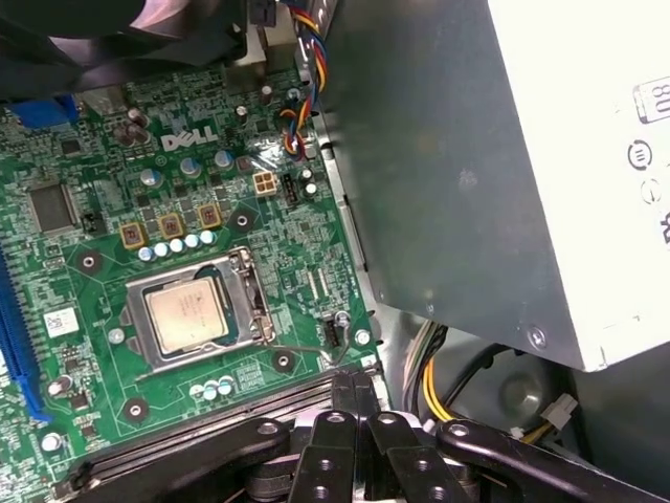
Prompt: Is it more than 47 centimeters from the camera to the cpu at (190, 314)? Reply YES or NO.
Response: NO

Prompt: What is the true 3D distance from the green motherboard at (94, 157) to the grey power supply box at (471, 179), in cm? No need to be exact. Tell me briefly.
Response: Best guess: 18 centimeters.

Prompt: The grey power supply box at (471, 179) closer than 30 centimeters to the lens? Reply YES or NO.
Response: YES

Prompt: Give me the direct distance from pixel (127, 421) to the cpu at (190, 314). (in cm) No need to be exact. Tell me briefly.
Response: Somewhere around 6 centimeters.

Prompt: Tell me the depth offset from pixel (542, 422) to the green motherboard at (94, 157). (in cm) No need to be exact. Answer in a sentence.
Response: Depth difference is -5 centimeters.

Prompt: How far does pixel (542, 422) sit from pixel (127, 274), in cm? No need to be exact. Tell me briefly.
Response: Estimated: 25 centimeters.

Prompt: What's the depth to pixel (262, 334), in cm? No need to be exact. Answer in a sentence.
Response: It's roughly 21 centimeters from the lens.

